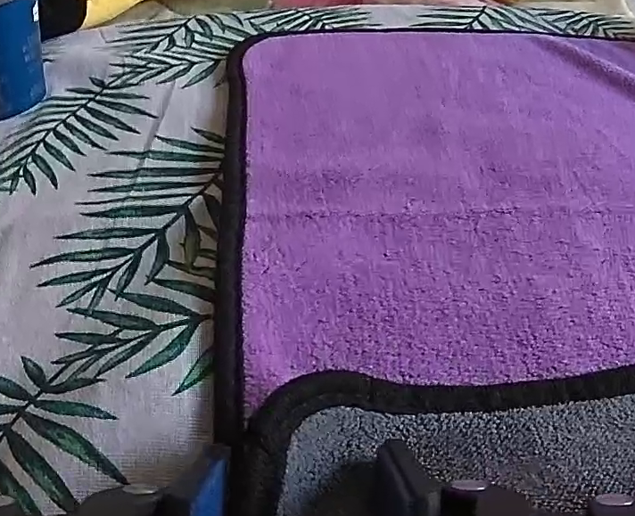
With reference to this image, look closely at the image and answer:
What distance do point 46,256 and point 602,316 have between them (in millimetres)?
197

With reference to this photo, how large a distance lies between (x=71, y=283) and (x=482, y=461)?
0.493 feet

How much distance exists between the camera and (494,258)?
0.22 meters

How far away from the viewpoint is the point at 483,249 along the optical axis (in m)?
0.23

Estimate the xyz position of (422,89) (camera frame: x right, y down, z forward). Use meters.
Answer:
(0.052, -0.084, 0.320)

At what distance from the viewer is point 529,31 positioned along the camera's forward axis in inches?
15.90

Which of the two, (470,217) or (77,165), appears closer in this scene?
(470,217)

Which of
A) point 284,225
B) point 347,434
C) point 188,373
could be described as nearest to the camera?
point 347,434

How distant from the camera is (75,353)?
19.5 cm

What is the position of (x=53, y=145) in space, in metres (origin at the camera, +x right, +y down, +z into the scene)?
(-0.123, -0.054, 0.292)

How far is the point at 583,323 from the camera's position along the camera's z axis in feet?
0.66

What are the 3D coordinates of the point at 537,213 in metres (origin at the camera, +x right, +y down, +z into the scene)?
(0.084, -0.018, 0.244)

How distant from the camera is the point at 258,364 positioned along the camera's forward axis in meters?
0.18

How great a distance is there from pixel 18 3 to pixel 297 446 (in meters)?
0.27

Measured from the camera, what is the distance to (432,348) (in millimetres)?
193

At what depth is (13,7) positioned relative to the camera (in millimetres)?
286

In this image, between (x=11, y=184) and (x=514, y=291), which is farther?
(x=11, y=184)

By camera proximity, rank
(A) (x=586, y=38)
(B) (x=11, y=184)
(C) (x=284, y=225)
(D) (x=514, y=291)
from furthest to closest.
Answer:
(A) (x=586, y=38), (B) (x=11, y=184), (C) (x=284, y=225), (D) (x=514, y=291)

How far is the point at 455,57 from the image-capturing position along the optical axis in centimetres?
35.4

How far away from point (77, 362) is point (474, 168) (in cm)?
17.0

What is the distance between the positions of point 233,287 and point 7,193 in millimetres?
125

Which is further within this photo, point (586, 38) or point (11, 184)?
point (586, 38)

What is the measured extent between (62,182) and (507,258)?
7.23 inches
